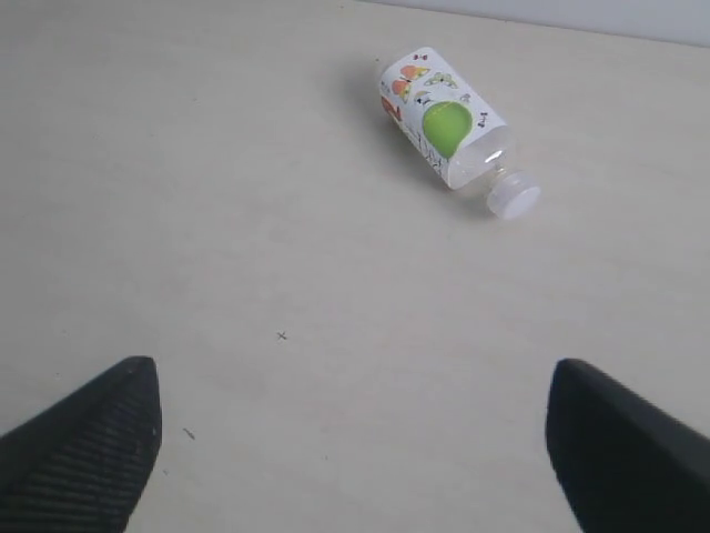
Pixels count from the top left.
Prompt: How far does the camera sit from the point at (243, 40)? Tell me briefly.
Response: The depth at the point at (243, 40) is 64.4 centimetres.

Prompt: Depth reading at the point at (495, 224)? Use a full sentence.
Response: Along the camera's viewing axis, the point at (495, 224) is 48.3 centimetres out.

Prompt: For the log: distance between the point at (243, 40) and the point at (682, 99)? Use a full sentence.
Response: The distance from the point at (243, 40) to the point at (682, 99) is 46.4 centimetres.

